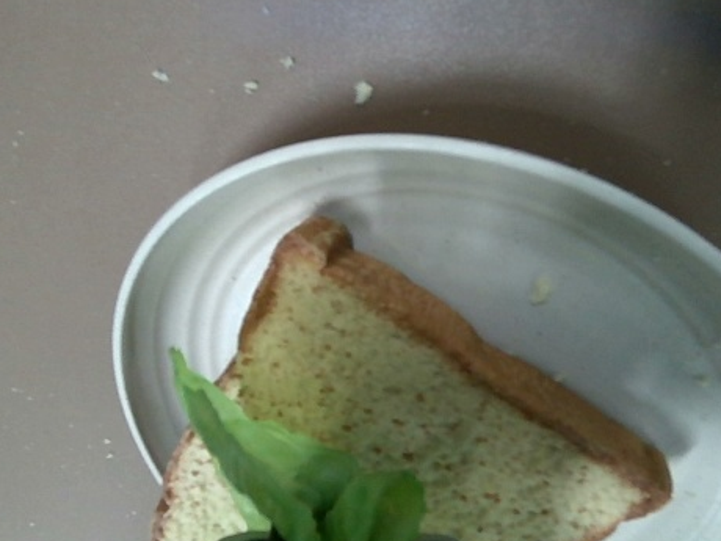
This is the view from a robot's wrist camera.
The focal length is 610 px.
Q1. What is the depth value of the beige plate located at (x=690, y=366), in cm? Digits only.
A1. 14.2

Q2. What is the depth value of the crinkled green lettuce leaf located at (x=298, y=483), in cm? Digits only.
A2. 13.4

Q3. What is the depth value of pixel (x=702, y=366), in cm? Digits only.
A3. 14.1

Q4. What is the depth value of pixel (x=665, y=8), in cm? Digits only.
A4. 11.4

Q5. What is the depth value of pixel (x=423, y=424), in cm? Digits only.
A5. 15.9

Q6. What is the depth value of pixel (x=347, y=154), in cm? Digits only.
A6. 13.4

